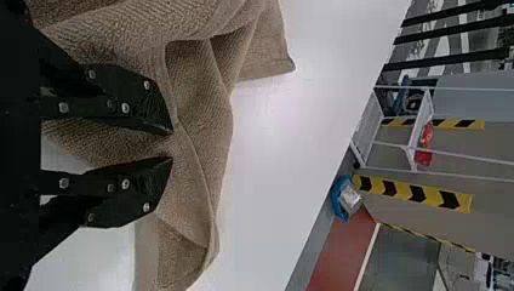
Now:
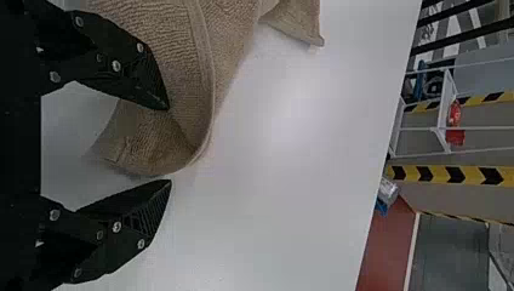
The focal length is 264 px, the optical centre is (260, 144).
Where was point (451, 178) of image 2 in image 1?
[413, 197]
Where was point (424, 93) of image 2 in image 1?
[403, 109]
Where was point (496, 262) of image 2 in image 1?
[442, 273]
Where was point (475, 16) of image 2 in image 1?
[465, 41]
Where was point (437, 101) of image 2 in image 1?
[413, 118]
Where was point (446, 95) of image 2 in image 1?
[422, 114]
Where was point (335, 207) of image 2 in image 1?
[246, 257]
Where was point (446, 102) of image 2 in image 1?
[421, 122]
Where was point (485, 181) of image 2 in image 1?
[443, 204]
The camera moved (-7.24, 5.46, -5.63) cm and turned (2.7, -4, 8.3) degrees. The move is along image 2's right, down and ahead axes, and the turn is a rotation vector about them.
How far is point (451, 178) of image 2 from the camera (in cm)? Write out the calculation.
Match in image 1: (413, 197)
Lens distortion: small
With the camera's turn undone = (413, 197) rotated by (-2.7, 4, -8.3) degrees = (448, 187)
Shift in y = 187 - 178 = 9 px, too small to triangulate
Estimated depth: about 183.5 cm
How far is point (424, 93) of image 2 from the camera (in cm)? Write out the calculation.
Match in image 1: (403, 109)
Lens distortion: small
With the camera's turn undone = (403, 109) rotated by (-2.7, 4, -8.3) degrees = (421, 98)
Shift in y = 98 - 93 = 5 px, too small to triangulate
Estimated depth: about 233.1 cm
